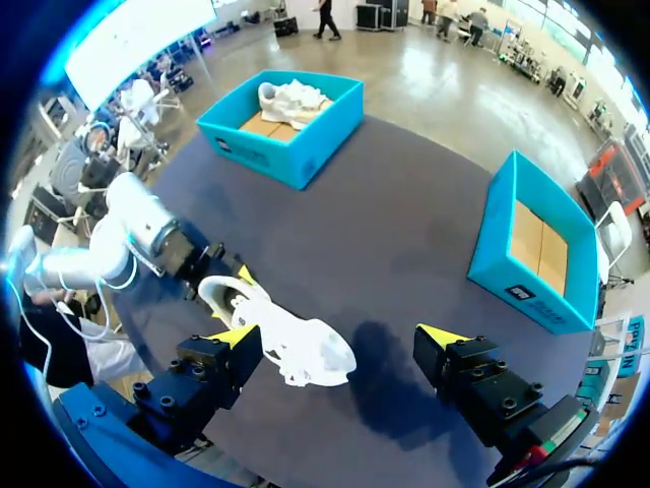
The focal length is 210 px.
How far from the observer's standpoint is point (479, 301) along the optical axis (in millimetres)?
367

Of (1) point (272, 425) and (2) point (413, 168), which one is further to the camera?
(2) point (413, 168)

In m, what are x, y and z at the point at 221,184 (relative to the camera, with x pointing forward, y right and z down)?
(0.501, -0.320, -0.179)

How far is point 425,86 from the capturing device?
1881 mm

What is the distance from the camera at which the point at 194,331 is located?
0.376 m

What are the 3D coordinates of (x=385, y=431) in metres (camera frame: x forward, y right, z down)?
(0.295, 0.089, 0.350)

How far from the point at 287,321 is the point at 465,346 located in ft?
0.876

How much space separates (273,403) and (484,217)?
0.611 m

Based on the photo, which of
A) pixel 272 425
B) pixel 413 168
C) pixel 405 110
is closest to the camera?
pixel 272 425

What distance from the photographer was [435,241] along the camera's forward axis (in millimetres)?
416

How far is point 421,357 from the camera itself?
0.102m

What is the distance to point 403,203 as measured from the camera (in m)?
0.448

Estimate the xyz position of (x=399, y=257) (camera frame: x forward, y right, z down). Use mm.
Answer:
(409, 118, 15)

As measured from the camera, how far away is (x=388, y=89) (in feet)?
6.057

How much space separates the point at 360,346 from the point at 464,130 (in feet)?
7.124

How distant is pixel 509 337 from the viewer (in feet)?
1.092

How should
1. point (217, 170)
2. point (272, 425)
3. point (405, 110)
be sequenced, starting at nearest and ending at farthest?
point (272, 425), point (217, 170), point (405, 110)

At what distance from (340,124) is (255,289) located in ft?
1.365

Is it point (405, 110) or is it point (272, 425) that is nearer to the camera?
point (272, 425)

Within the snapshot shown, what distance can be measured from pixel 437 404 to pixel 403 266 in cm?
29.3

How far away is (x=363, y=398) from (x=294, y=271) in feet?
0.916

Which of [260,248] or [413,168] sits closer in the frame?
[260,248]

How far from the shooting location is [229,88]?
2168mm
